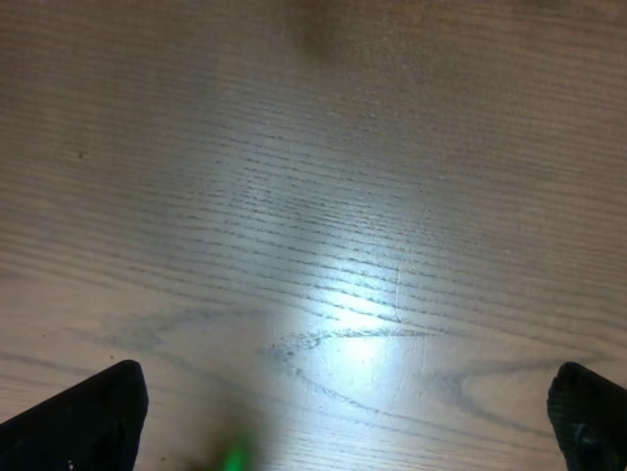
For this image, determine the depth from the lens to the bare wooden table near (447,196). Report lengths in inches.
Maybe 8.7 in.
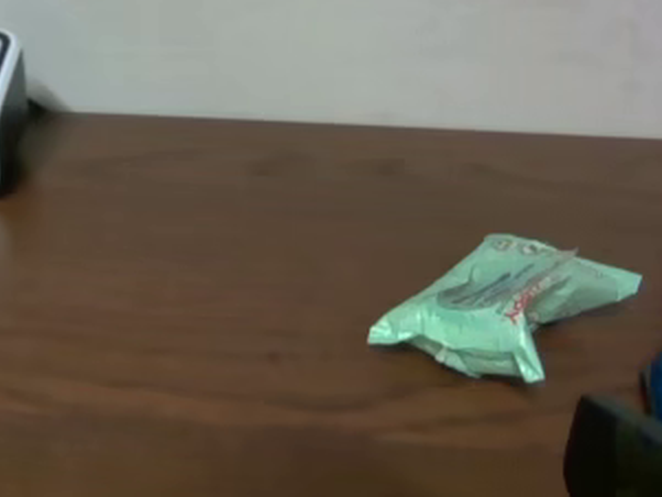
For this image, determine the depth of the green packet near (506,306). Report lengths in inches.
Maybe 14.3 in.
